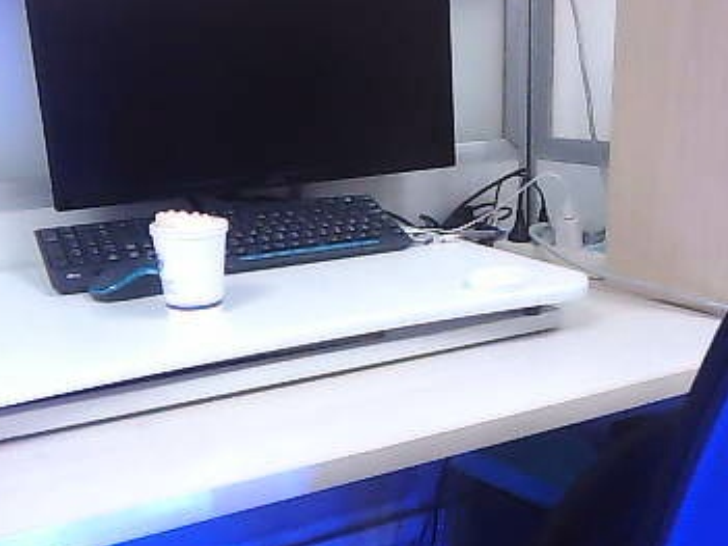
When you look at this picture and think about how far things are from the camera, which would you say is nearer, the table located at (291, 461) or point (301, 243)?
The table located at (291, 461).

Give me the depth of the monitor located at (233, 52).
1.205 m.

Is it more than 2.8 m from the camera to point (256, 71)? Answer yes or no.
No.

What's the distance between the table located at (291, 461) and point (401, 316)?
0.257 m.

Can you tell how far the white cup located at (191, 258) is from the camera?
0.937 m.

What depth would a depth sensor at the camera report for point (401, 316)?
0.957 m.

